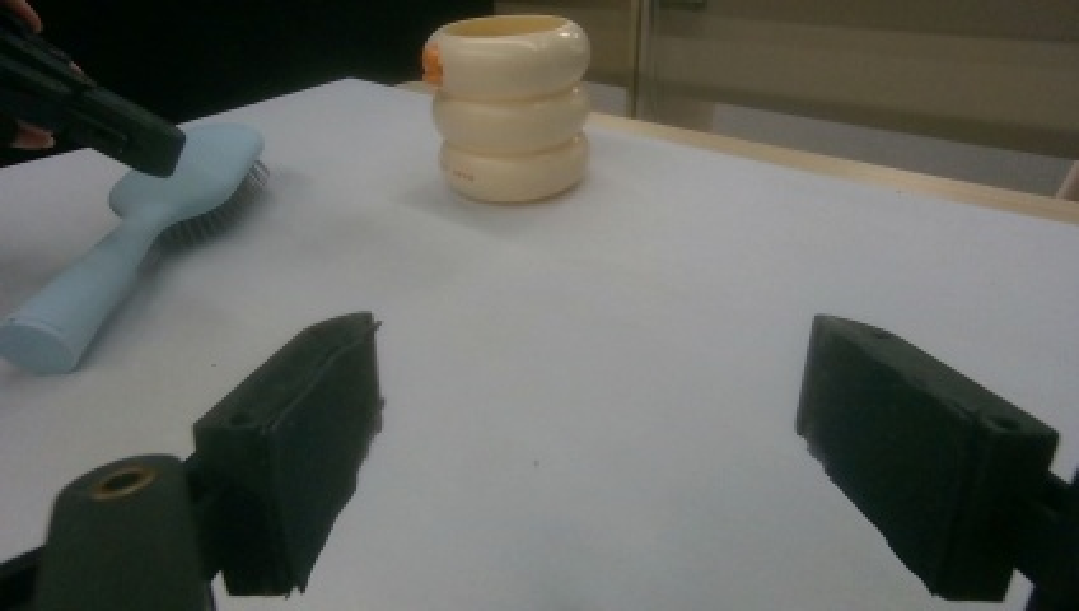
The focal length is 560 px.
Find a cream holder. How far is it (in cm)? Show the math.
Pixel: (510, 108)
Opposite edges: (433, 109), (586, 109)
Size in the image = 586 - 433 = 153 px
Physical size ≈ 9.6 cm
Depth = focal length · physical size / size in the image = 560 · 9.6 / 153 = 35.1 cm
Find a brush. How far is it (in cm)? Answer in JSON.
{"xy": [115, 268], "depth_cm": 27.4}
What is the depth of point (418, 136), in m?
0.473
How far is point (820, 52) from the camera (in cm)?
149.1
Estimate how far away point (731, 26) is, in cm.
157.9
